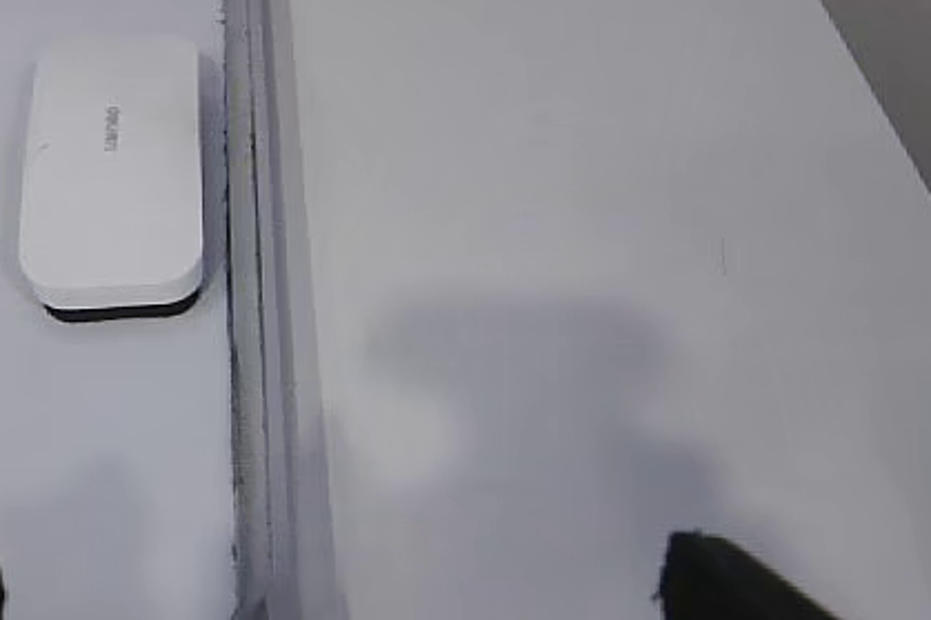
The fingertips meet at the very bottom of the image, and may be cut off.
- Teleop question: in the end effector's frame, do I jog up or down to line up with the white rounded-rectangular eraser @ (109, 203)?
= Down
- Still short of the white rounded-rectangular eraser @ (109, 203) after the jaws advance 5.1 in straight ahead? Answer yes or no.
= Yes
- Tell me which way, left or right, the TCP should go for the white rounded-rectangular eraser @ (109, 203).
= left
